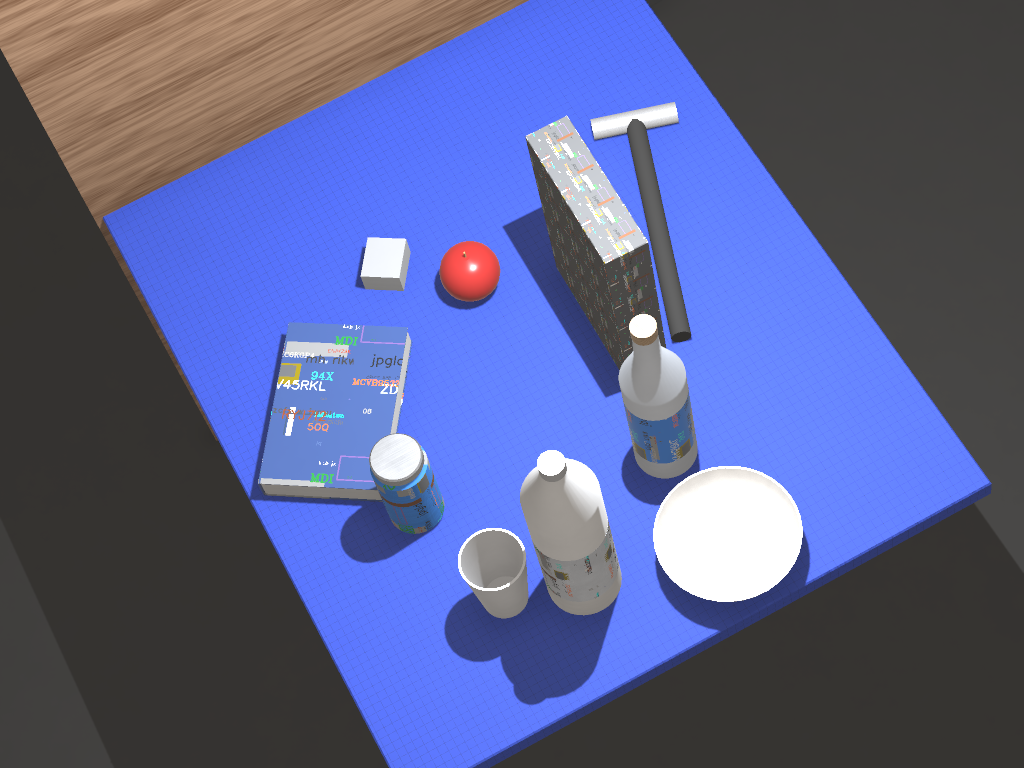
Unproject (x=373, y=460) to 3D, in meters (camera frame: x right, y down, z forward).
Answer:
(-0.158, 0.088, 2.735)

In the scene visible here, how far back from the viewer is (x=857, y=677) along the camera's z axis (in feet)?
11.022

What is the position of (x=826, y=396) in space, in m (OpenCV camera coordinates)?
(0.376, 0.015, 2.855)

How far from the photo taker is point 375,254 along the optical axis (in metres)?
3.000

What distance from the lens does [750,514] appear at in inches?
109.79

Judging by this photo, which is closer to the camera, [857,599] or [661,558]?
[661,558]

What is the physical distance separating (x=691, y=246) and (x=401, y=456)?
498mm

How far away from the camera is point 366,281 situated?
2998 millimetres

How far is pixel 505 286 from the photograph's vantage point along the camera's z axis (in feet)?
9.807

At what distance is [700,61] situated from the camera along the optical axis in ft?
12.770

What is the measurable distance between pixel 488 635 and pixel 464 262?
47.1 centimetres

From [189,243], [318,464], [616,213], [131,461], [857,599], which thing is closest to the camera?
[616,213]

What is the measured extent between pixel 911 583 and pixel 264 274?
104.9cm

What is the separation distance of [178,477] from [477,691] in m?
1.058

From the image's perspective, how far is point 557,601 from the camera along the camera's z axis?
275.9 centimetres

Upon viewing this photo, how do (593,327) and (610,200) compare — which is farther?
(593,327)

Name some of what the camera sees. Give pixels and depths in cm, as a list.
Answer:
- box (593, 237): 265.8 cm

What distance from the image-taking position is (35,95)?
2883 mm
